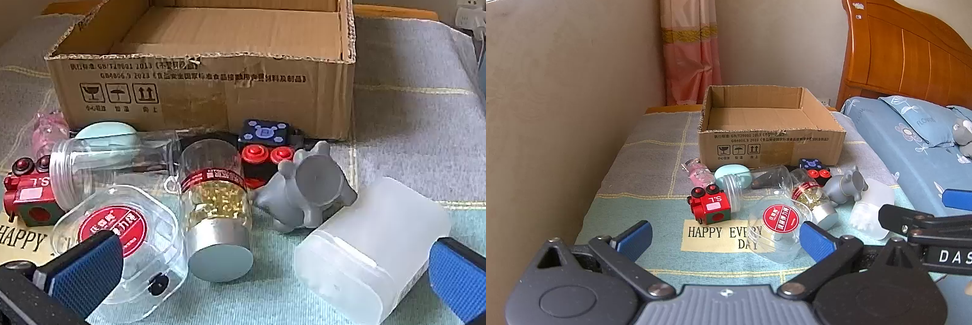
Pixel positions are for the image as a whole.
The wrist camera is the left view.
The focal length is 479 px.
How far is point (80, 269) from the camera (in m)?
0.103
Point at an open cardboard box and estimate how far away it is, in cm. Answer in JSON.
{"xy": [204, 84], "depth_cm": 36.2}
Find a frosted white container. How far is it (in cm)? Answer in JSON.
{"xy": [374, 255], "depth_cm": 25.3}
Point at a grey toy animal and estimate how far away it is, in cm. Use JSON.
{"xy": [307, 188], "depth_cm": 27.5}
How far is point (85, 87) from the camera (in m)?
0.371
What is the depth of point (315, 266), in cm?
26.9
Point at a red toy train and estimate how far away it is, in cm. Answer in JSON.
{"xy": [29, 194], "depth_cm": 30.8}
